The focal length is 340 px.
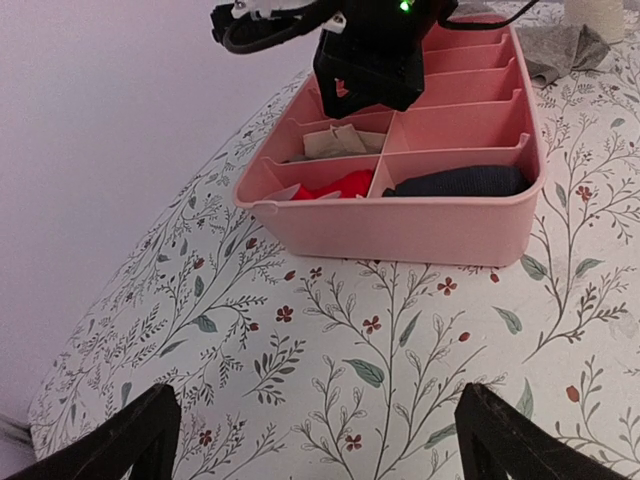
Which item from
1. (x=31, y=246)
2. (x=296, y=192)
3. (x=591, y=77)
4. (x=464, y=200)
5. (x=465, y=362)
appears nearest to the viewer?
(x=464, y=200)

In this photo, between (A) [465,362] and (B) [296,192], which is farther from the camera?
(B) [296,192]

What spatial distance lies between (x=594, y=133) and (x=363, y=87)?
0.251 m

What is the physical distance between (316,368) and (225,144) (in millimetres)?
432

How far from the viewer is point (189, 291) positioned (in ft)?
1.173

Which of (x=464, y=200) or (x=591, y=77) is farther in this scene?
(x=591, y=77)

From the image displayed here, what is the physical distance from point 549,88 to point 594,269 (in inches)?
9.60

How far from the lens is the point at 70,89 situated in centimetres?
35.1

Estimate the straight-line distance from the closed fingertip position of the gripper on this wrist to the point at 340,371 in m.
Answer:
0.147

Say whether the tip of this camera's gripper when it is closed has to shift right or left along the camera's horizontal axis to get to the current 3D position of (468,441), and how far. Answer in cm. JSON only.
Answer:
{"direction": "right", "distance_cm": 4.5}

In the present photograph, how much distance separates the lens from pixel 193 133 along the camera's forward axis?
511 millimetres

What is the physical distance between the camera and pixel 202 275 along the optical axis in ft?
1.202

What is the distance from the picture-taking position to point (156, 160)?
47.7cm

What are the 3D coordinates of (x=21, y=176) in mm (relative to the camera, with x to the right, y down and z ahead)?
(-393, -78, 331)

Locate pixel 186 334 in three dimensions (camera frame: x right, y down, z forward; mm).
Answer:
(-133, 101, 320)

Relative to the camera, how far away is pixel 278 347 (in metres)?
0.267

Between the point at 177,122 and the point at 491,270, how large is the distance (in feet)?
1.568

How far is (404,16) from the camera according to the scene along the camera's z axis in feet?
0.518

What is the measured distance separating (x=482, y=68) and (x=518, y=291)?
238 mm

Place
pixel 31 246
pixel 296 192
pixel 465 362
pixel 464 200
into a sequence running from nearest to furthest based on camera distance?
pixel 464 200 → pixel 465 362 → pixel 296 192 → pixel 31 246

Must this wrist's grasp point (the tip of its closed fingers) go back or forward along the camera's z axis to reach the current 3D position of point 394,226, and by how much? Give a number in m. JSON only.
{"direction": "forward", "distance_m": 0.122}

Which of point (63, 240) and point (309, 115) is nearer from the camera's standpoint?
point (309, 115)

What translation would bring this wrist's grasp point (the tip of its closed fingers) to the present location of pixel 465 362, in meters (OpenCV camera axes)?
(0.096, 0.031, 0.103)

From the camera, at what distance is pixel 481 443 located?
0.255 ft

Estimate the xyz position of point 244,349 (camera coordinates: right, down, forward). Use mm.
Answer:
(-63, 99, 279)

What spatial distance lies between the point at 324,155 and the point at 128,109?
1.029 ft

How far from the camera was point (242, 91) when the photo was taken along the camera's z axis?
1.816 ft
